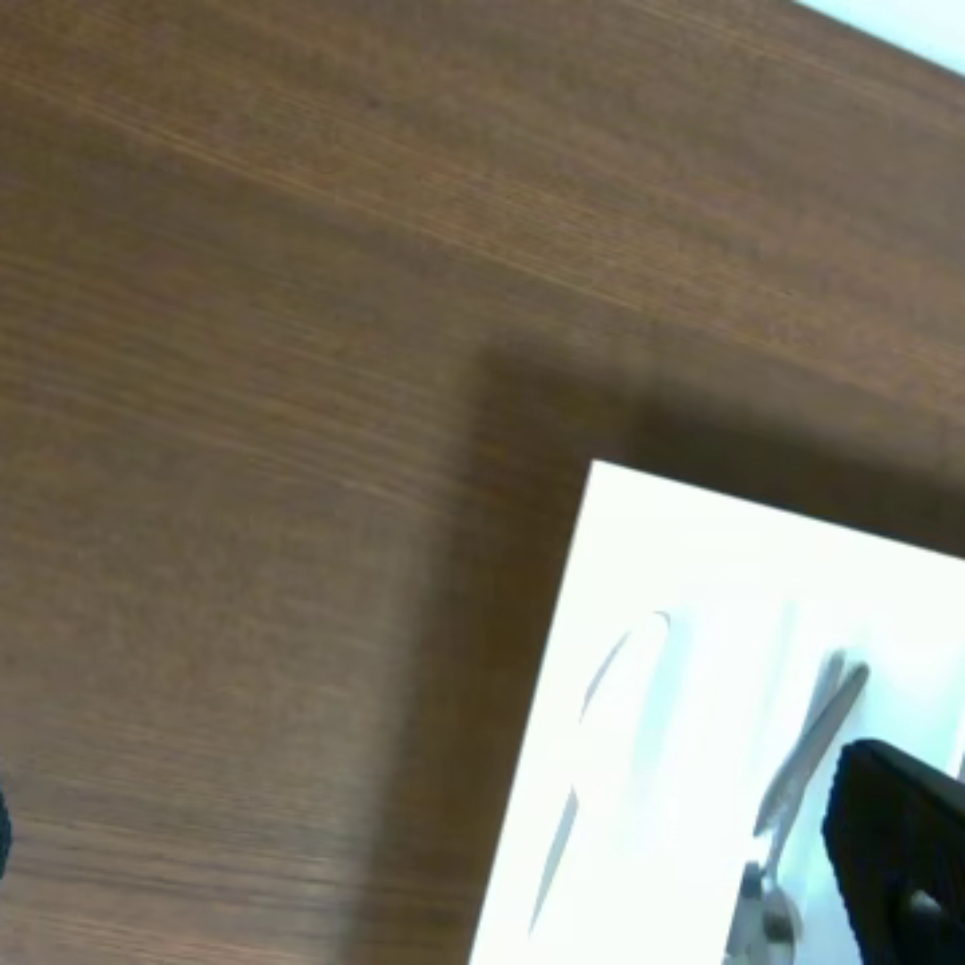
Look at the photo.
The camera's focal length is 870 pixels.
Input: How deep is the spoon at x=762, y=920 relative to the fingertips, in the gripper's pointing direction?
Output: Approximately 18.0 centimetres.
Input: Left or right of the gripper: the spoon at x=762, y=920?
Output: Right.
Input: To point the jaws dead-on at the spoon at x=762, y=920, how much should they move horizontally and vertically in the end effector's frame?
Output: Right: 14.4 centimetres; down: 25.9 centimetres.
